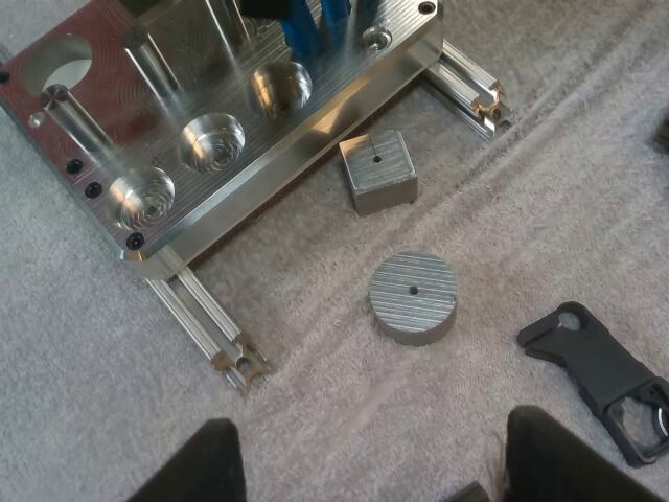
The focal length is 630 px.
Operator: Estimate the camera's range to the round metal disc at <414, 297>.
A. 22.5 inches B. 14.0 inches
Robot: B.
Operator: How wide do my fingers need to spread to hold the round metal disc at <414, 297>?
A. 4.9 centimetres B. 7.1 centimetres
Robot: A.
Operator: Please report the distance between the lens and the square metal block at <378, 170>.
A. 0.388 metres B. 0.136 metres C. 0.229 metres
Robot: A.
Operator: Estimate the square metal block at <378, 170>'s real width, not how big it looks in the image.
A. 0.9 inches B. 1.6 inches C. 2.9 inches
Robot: B.
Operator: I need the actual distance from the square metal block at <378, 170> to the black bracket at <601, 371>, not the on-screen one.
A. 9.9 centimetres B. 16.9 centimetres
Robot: B.
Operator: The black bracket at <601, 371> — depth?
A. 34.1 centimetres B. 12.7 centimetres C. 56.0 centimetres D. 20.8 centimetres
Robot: A.
